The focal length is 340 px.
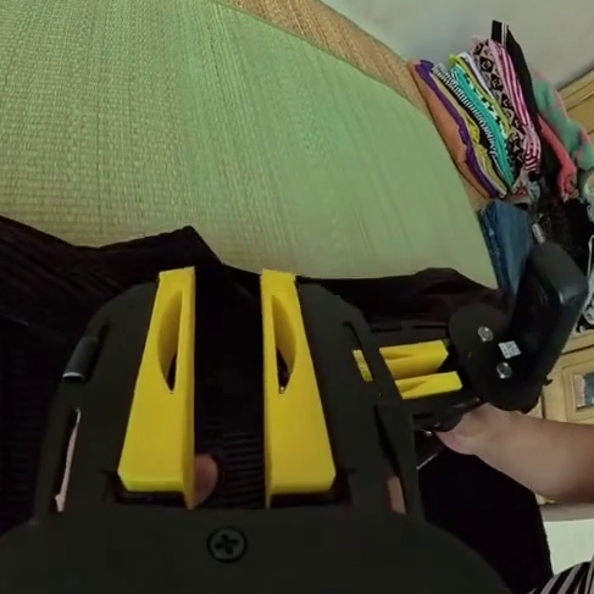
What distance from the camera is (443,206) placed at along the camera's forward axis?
36.22 inches

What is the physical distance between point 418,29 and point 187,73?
4.000 ft

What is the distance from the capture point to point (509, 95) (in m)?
1.015

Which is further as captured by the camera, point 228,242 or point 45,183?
point 228,242

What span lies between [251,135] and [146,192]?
214mm

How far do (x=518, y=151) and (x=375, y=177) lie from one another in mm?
773

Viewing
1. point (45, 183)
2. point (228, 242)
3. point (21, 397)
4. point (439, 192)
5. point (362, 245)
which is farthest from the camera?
point (439, 192)

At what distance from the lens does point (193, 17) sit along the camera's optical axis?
49.5 cm

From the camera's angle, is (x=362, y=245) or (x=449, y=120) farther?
(x=449, y=120)

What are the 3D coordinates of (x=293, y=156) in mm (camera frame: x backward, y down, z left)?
(-543, -230, 1)

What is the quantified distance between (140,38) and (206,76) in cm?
12.4

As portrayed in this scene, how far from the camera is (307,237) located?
1.668 ft

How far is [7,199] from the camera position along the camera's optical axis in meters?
0.248

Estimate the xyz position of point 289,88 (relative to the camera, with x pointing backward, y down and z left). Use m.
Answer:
(-0.604, -0.406, 0.000)

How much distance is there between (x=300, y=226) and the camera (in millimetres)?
505

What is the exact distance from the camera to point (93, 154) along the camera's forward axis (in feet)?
1.049

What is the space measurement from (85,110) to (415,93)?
124.6 cm

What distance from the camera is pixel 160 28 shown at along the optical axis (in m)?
0.436

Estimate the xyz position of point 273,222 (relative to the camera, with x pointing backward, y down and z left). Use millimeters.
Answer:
(-471, -103, 31)

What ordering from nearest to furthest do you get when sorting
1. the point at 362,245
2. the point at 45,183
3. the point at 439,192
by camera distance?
1. the point at 45,183
2. the point at 362,245
3. the point at 439,192

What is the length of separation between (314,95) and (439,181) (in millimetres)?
504

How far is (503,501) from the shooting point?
55.2 cm

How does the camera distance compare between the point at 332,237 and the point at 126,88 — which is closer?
the point at 126,88
